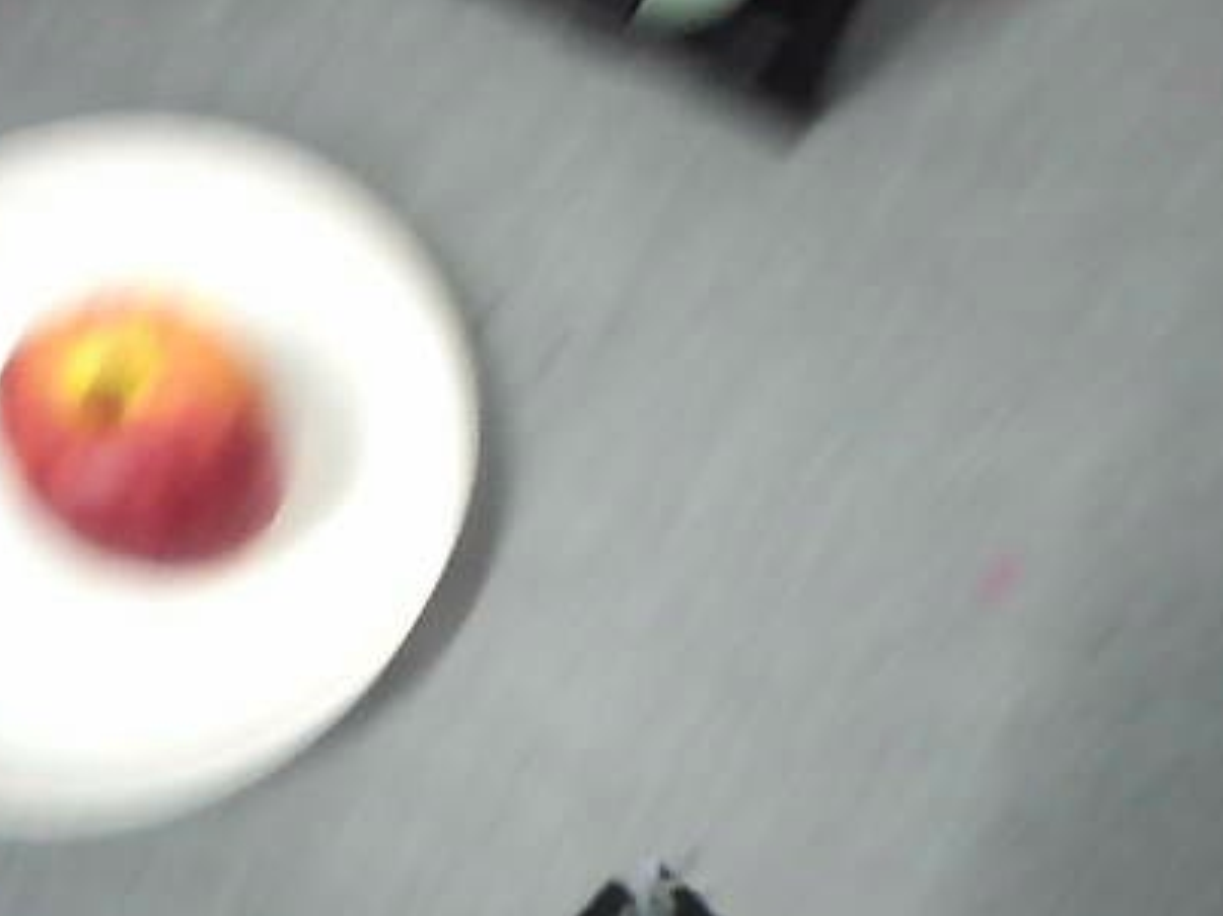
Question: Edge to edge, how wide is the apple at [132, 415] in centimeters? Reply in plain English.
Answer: About 6.2 centimetres across.

